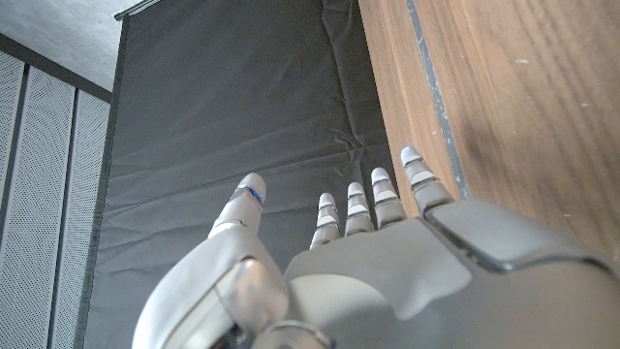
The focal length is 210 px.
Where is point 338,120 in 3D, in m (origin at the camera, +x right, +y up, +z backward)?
(0.065, 0.139, -0.504)

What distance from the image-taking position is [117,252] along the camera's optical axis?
21.15 inches

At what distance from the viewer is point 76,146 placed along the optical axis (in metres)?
0.98

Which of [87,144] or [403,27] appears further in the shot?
[87,144]

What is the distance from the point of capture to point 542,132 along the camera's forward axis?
12.0 cm

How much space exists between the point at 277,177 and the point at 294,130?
115 millimetres

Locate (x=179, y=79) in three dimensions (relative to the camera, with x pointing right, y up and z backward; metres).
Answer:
(-0.392, 0.288, -0.641)

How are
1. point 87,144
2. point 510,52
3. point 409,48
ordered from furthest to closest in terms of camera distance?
1. point 87,144
2. point 409,48
3. point 510,52

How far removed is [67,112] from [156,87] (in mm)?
718

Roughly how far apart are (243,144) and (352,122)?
0.27m

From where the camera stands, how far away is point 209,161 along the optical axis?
21.65 inches

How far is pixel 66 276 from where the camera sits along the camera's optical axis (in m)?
0.89

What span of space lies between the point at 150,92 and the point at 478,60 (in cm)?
81.1

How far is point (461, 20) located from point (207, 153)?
54.9 cm

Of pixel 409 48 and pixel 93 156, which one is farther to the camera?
pixel 93 156

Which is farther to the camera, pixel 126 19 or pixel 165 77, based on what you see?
pixel 126 19

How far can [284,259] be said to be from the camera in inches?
18.04

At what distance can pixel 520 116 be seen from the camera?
13.3 cm

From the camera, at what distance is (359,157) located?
1.567ft

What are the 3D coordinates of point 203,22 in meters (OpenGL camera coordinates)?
(-0.336, 0.468, -0.674)

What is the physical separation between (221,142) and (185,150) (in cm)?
10.6

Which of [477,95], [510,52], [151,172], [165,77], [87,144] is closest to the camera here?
[510,52]

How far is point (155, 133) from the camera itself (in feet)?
2.01
